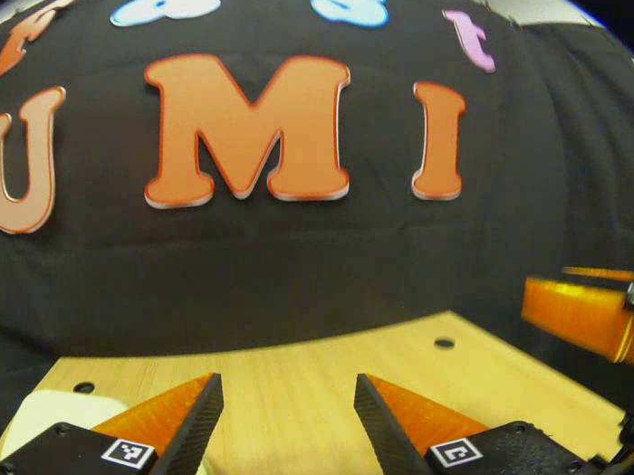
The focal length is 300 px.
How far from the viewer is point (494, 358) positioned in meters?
0.45

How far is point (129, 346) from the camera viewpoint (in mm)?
486

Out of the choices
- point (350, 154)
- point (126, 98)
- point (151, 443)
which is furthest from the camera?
point (350, 154)

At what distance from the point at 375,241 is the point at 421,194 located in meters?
0.15

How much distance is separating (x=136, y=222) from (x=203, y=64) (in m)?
0.32

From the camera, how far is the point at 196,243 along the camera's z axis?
46.9cm

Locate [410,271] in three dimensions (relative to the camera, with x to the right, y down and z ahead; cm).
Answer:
(21.0, 8.3, 61.7)

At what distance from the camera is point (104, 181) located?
372 mm

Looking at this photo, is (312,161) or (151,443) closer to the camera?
(151,443)

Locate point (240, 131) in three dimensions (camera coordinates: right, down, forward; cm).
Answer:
(-11.6, -19.4, 42.2)

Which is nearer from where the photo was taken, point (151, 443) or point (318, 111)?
point (151, 443)

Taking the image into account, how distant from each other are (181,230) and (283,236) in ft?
0.59

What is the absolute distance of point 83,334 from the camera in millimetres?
444

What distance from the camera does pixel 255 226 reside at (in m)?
0.50

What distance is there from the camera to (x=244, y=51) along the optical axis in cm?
38.9

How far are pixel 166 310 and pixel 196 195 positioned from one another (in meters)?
0.27

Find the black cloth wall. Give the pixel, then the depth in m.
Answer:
(270, 275), 0.537 m

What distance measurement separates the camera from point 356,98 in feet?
1.60

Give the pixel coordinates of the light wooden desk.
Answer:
[297,402]
